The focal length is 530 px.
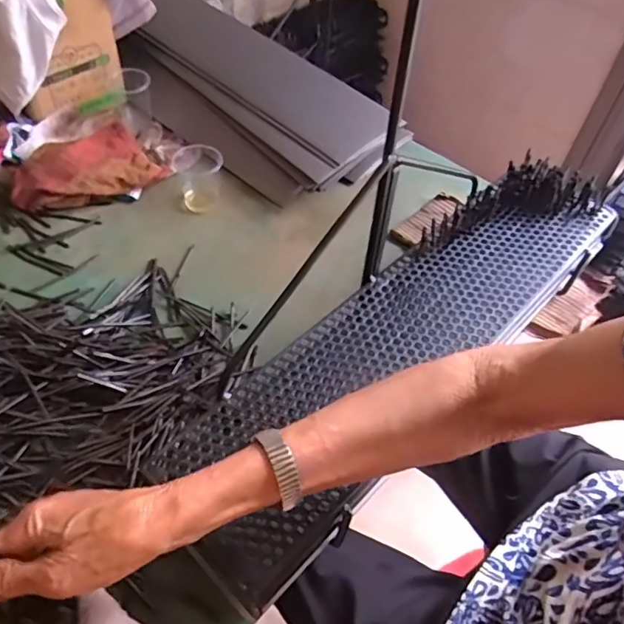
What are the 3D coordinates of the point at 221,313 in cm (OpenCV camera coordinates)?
(-11.0, 0.2, 64.2)

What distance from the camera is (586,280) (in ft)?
2.30

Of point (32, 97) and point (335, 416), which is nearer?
point (335, 416)

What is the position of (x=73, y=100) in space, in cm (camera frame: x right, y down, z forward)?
(-38.4, -34.0, 84.8)

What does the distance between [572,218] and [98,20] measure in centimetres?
75.0

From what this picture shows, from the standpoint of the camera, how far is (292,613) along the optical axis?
57.0 cm

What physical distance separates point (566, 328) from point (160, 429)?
493 millimetres

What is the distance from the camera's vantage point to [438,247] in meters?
0.62

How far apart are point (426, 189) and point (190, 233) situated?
35.5cm

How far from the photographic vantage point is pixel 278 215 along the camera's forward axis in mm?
775

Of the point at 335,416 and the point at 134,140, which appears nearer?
the point at 335,416

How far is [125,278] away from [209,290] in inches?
4.63

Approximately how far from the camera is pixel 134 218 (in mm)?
757

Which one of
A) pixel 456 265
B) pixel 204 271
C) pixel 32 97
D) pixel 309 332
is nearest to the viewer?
pixel 309 332

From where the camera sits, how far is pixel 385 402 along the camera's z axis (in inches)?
14.36

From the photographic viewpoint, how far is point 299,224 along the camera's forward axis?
0.76m

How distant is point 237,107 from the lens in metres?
0.83

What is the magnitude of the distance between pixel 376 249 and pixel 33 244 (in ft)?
1.52

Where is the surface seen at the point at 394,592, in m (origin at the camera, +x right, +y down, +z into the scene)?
(0.083, 0.283, 0.537)

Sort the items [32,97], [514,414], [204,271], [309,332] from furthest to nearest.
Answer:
[32,97]
[204,271]
[309,332]
[514,414]

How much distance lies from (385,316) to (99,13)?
669 mm

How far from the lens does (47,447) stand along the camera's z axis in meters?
0.52

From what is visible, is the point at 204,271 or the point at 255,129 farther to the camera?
the point at 255,129
